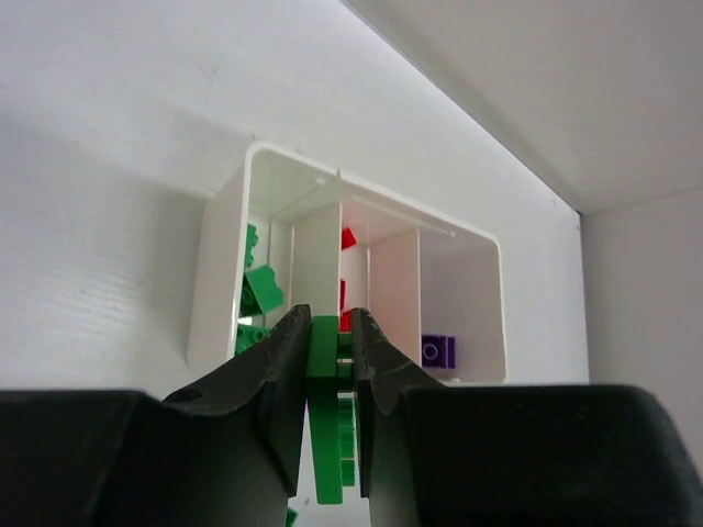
- What's the z-distance of the flat green brick at x=325, y=438 from the camera? (Unit: cm)
= 12.7
- Distance of the white tray at x=218, y=275 from the lens? (Unit: cm)
= 25.3
- Is the surface at x=420, y=147 nearer than 100 centimeters to the camera or not? Write 1 for yes and 0 for no.
= 1
- Which is farther from the spot the photo was taken from, the surface at x=279, y=458 or the surface at x=140, y=188?
= surface at x=140, y=188
- Okay, the surface at x=508, y=214 versus the surface at x=90, y=279: which one's closer to the camera?
= surface at x=90, y=279
- What's the distance from my viewpoint to the surface at x=493, y=270? (Unit: cm)
= 40.4
- How far is the flat green brick at x=325, y=438 from the surface at x=493, y=270? (Unit: cm)
= 31.4
- Is the gap between the camera and the surface at x=238, y=223 smaller than 9.4 centimeters? Write 1 for yes and 0 for no.
= 0
